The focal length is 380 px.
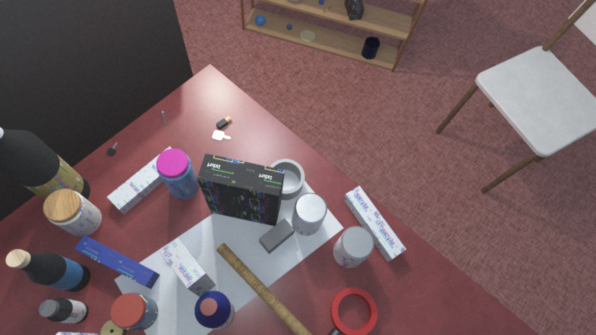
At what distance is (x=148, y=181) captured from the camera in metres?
0.928

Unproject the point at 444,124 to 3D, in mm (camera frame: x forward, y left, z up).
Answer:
(1965, -746, 219)

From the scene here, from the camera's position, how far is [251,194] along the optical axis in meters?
0.767

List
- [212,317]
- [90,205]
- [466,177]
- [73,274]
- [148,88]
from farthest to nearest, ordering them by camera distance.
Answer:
[466,177], [148,88], [90,205], [73,274], [212,317]

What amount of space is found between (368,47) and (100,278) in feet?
5.790

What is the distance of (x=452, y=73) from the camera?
7.314 ft

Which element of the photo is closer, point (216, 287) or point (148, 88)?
point (216, 287)

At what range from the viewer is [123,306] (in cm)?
74.6

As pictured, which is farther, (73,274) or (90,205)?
(90,205)

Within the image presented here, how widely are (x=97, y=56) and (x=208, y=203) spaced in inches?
18.83

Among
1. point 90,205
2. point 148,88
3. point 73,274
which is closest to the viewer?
point 73,274

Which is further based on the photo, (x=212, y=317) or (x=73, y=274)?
(x=73, y=274)

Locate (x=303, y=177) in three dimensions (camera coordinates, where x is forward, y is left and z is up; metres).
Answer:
(0.951, -0.014, -0.024)

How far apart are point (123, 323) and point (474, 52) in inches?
91.56

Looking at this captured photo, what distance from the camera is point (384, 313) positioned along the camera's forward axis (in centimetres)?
88.1

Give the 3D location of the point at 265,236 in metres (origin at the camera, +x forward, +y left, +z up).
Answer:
(0.894, 0.075, -0.162)

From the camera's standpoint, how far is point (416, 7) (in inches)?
77.71

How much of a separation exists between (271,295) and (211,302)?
19.3 centimetres

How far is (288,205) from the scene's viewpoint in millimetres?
969

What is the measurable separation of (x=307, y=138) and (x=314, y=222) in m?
1.165

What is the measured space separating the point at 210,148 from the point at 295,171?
0.763 feet

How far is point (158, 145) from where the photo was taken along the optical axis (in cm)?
100.9

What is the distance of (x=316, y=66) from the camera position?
2.172 meters
